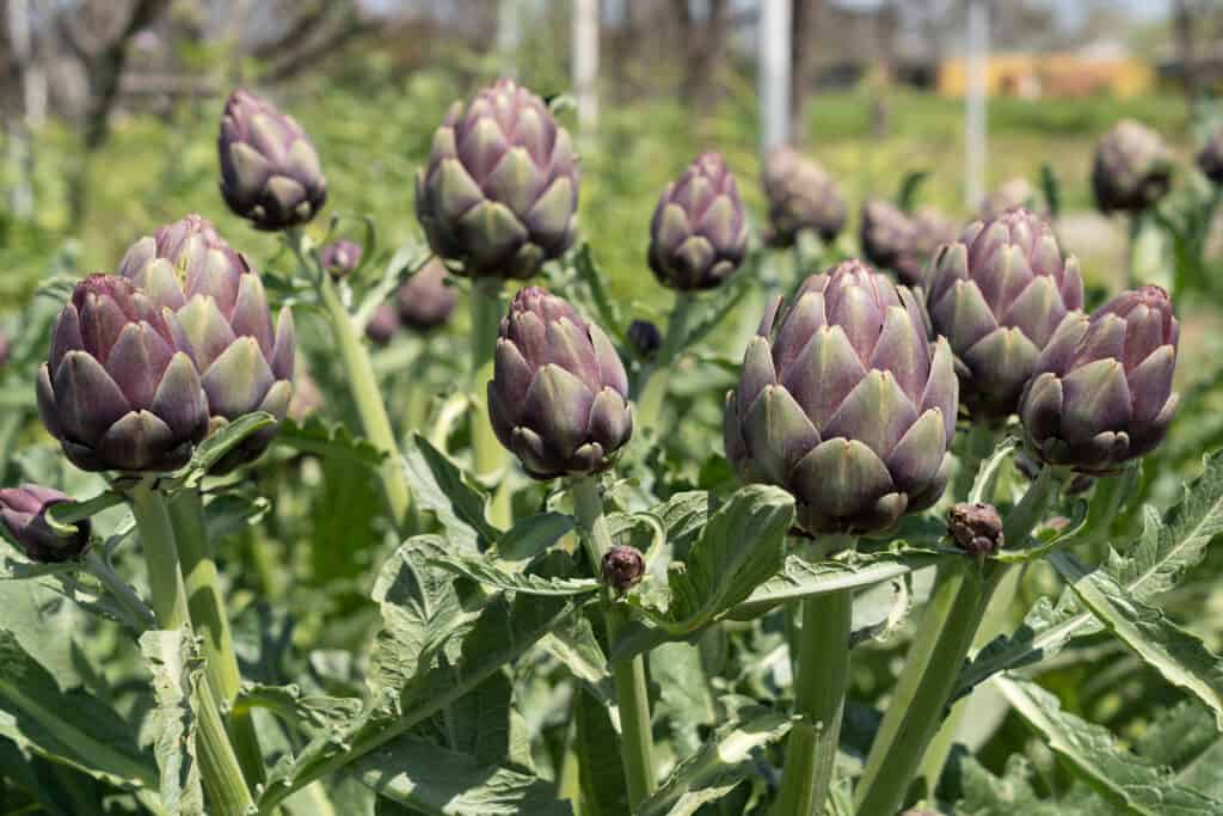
Please report the distance between the lens and the thick green stem near (x=619, y=668). [millimeters] No need to be exact.
~879mm.
Please report the distance between the lens and the artichoke near (x=847, y=403). [millimeters] No need to be exact.
~807mm.
Please report the distance between the lens and the spot at (x=257, y=350). [millimeters] No need to be exact.
~892mm.
Please report the distance between the lens and the spot at (x=818, y=372). [millimeters] No need to be exact.
~810mm.
Please report the distance between the lens and the spot at (x=4, y=596). [millimeters] No need to be exact.
~1045mm.
Please report the distance between the lens and the spot at (x=226, y=392). [millimeters] No need to be exact.
~883mm.
Length of the straight line joining the thick green stem near (x=619, y=668) and the artichoke near (x=847, y=403) in millimeters? No need to be exact.
~164mm.
